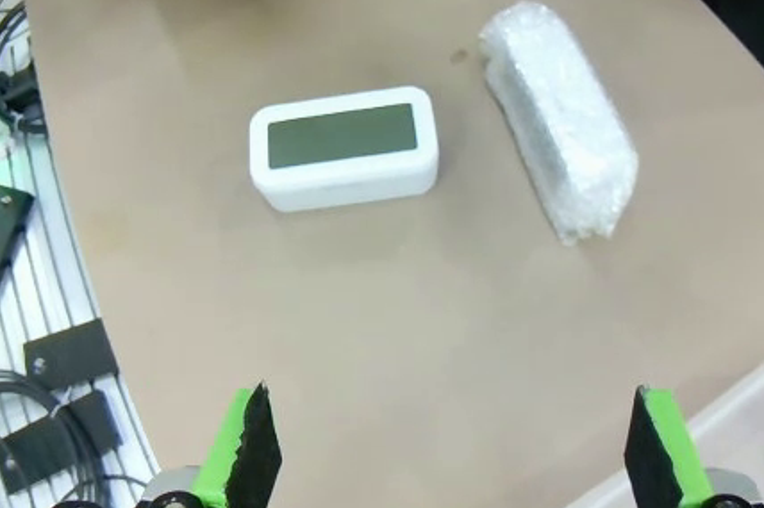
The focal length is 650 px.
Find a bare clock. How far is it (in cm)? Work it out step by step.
Position in the image: (345, 148)
Edges: (251, 163), (436, 137)
Apparent size = sqrt((436 - 251)^2 + (163 - 137)^2) = 187 px
Actual size ≈ 12.4 cm
Depth = focal length * actual size / apparent size = 650 * 12.4 / 187 = 43.1 cm
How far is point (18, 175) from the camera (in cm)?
65.2
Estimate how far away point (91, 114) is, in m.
0.513
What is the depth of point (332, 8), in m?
0.520
